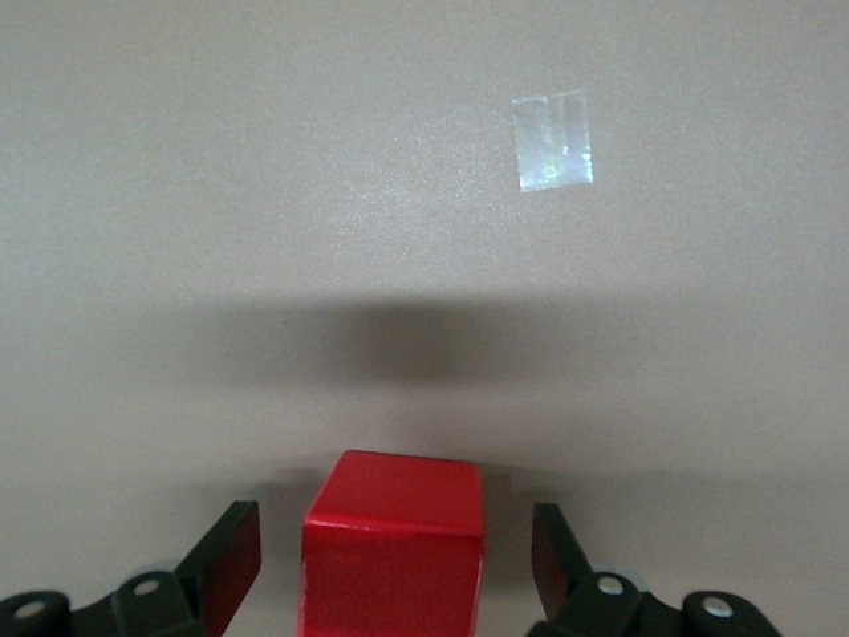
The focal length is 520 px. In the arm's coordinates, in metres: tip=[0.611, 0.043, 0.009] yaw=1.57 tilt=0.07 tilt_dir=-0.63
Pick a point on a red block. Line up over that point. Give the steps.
Red block: pixel (394, 544)
Spot straight below the gripper: (396, 518)
Offset right in the image ≈ 0.003 m
Offset up in the image ≈ 0.009 m (as if seen from straight overhead; perspective puts the point's pixel below the landing spot)
Image right, in the arm's axes = (cos(yaw), sin(yaw)) = (cos(1.57), sin(1.57)) = (0.001, 1.000)
Image up, in the arm's axes = (-sin(yaw), cos(yaw)) = (-1.000, 0.001)
Move = offset right × image right + offset up × image up = 0.003 × (0.001, 1.000) + 0.009 × (-1.000, 0.001) = (-0.009, 0.003) m
Goal = tip + move = (0.611, 0.043) + (-0.009, 0.003) = (0.602, 0.046) m
Length of the move = √((-0.009)² + 0.003²) = 0.009 m
Lined up before moving (within 0.02 m)? 0.009 < 0.02, so yes
